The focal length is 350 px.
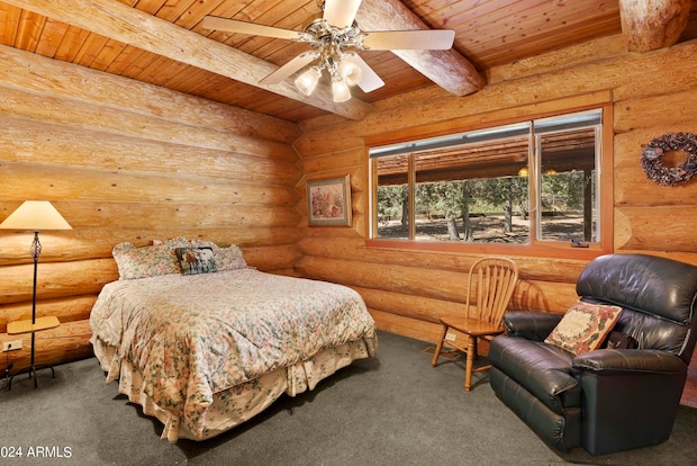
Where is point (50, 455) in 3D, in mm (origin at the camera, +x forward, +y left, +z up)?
(1979, 1676, -1246)

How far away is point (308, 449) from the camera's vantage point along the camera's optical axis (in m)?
2.03

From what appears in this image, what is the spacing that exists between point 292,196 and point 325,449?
3.76 metres

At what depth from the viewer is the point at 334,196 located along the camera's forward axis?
476 centimetres

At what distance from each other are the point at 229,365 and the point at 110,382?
1.40 m

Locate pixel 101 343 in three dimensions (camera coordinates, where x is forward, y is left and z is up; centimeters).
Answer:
(306, 214, -96)

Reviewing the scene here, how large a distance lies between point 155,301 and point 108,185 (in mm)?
1784

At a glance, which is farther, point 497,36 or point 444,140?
point 444,140

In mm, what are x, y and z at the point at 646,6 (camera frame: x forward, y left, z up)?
(2043, -1747, 1326)

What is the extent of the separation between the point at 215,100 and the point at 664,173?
4.43m

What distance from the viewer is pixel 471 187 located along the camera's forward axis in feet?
12.6

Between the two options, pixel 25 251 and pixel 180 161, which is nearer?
pixel 25 251

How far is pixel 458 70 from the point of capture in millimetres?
3058

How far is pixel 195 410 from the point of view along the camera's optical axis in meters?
1.92

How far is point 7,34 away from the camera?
9.01ft

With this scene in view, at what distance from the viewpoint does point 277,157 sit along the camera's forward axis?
16.4ft

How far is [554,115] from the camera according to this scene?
10.00ft

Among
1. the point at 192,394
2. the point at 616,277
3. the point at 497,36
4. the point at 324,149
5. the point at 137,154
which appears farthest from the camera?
the point at 324,149

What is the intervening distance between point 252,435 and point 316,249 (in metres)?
3.05

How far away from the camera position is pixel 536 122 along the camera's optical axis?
319 centimetres

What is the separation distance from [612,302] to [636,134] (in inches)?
51.5

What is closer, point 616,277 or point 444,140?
point 616,277

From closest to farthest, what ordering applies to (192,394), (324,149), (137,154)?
1. (192,394)
2. (137,154)
3. (324,149)
